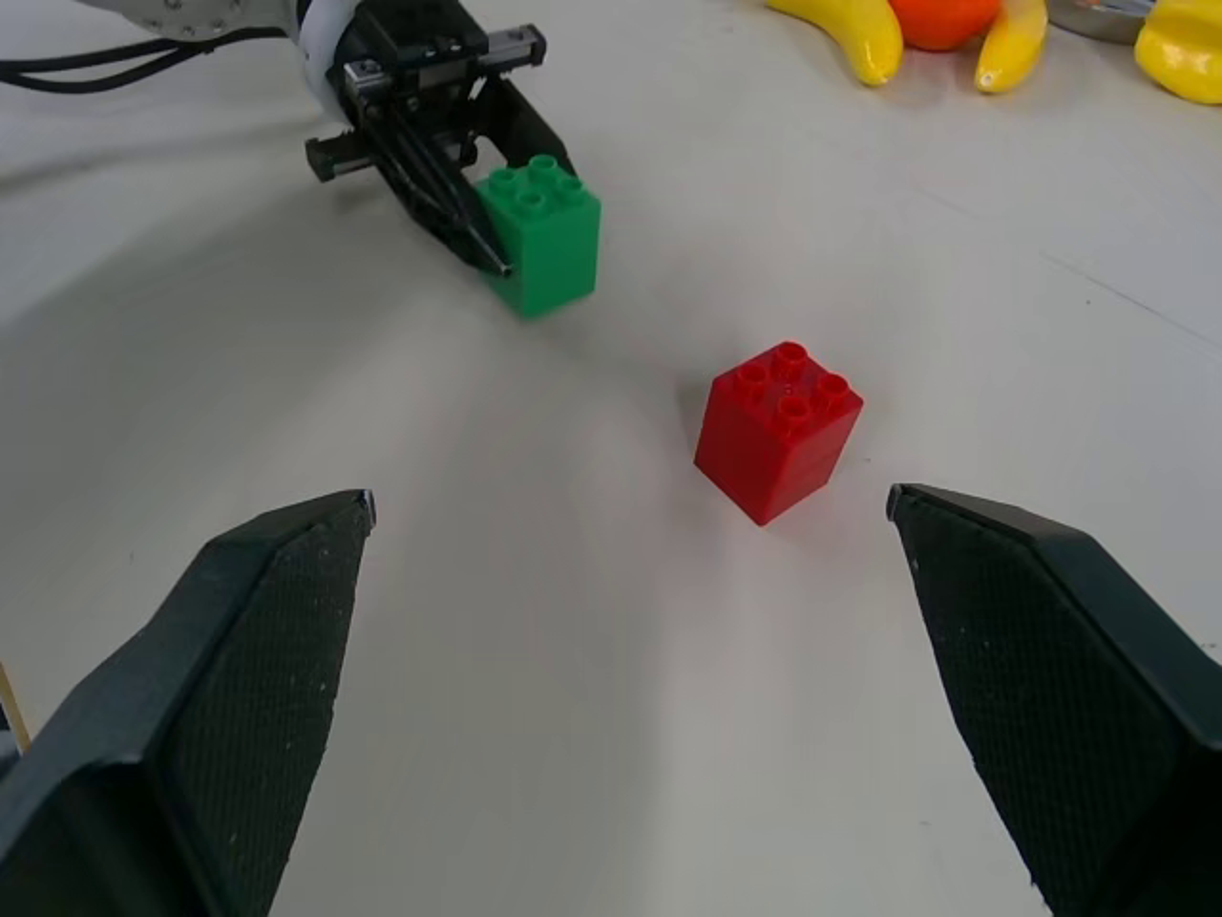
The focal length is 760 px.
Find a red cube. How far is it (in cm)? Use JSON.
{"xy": [774, 430], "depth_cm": 20.6}
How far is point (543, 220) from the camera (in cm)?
24.8
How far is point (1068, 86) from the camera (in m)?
0.46
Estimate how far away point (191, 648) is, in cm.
6.2
